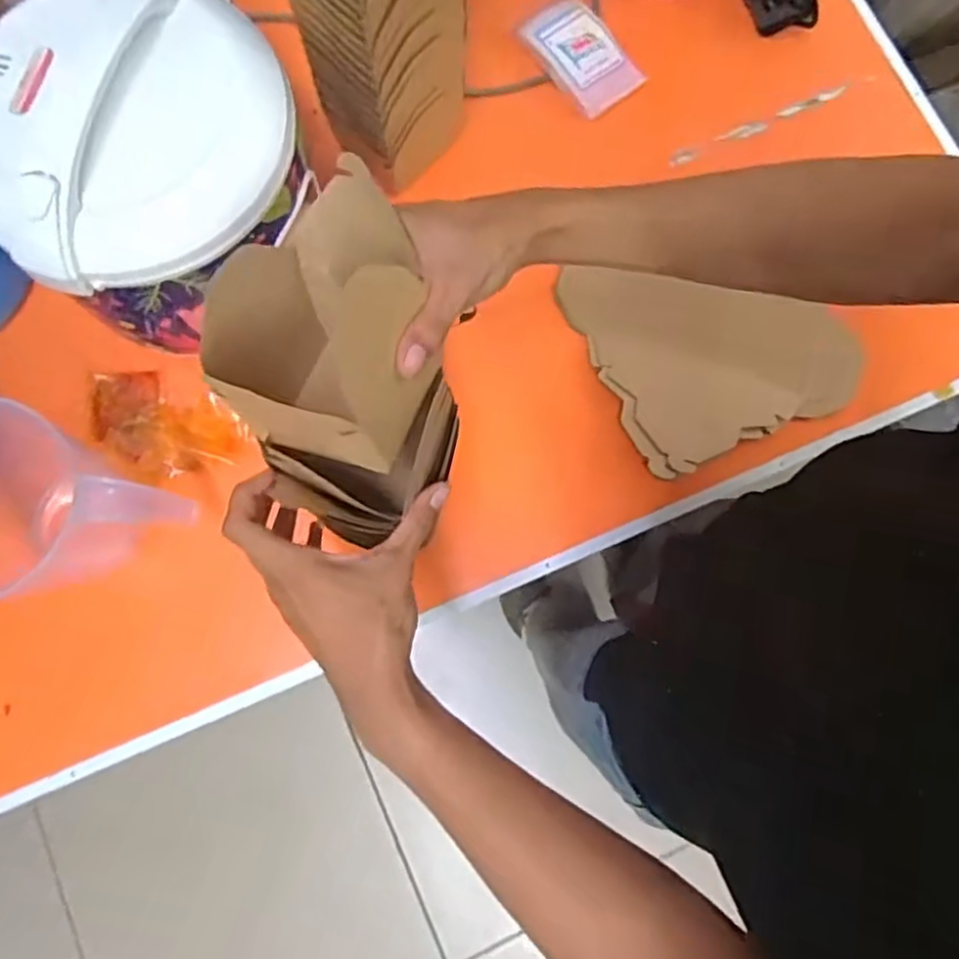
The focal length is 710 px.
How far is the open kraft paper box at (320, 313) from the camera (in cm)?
42.4
